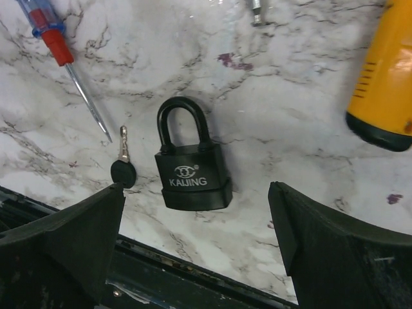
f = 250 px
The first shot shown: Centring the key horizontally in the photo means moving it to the right.
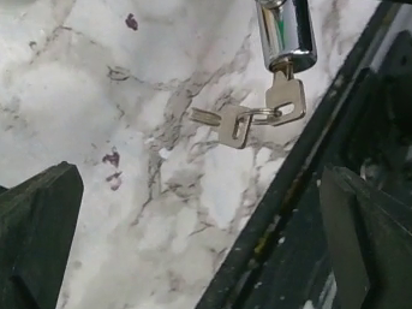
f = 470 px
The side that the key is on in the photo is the right.
